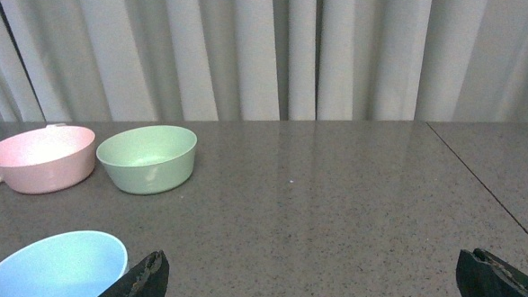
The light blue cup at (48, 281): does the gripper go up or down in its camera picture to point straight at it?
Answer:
down
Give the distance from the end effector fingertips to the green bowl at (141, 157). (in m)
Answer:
0.431
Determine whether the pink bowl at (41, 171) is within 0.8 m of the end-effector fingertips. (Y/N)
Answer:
Y
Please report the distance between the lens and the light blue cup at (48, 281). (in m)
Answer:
0.235
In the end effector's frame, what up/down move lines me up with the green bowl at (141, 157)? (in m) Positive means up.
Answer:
-0.150
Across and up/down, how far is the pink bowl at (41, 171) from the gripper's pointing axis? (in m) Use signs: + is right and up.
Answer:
[-0.272, -0.126]
